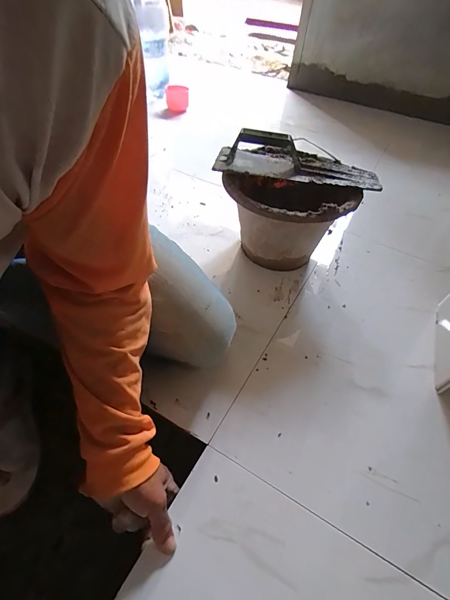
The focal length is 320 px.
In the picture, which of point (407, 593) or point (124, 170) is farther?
point (407, 593)

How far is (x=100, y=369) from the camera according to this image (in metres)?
0.331

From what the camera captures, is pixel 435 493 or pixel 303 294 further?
pixel 303 294

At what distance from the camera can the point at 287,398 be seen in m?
0.480

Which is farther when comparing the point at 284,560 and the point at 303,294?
the point at 303,294

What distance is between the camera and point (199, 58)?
2.348m

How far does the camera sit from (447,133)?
4.852ft

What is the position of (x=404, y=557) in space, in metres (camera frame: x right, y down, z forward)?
(0.203, 0.290, 0.361)

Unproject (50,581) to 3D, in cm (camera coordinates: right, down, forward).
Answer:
(-18.5, 29.8, 33.9)

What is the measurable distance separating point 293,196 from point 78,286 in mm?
569

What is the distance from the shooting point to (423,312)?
0.633 meters

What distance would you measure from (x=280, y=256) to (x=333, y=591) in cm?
49.5

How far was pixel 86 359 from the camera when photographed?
33.3 cm

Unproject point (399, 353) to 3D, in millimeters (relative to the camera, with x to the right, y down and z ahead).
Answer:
(305, 93, 560)

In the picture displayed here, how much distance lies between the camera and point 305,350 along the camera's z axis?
0.543 m

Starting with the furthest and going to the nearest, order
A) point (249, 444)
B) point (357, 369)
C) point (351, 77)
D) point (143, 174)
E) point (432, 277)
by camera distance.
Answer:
point (351, 77) > point (432, 277) > point (357, 369) > point (249, 444) > point (143, 174)

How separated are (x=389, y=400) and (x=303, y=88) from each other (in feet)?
6.386

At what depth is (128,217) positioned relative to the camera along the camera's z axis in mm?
270

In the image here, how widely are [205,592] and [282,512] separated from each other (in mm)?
113

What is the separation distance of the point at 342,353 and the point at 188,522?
1.128 ft

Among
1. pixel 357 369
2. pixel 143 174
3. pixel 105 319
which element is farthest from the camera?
pixel 357 369

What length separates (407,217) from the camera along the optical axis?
0.905 metres

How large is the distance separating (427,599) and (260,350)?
13.54 inches
